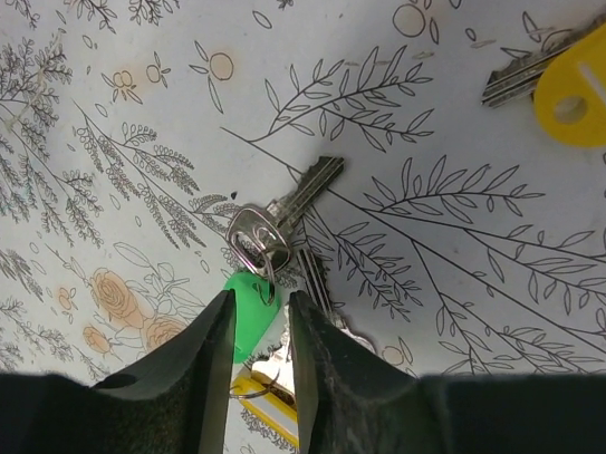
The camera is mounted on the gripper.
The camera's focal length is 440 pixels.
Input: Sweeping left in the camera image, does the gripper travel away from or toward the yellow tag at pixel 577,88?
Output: Away from.
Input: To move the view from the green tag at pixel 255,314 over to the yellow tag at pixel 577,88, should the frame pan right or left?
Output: Right.
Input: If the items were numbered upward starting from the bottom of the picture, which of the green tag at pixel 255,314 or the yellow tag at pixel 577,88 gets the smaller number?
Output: The green tag.
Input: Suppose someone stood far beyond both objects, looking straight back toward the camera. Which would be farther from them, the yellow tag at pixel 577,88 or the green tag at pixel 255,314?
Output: The yellow tag.
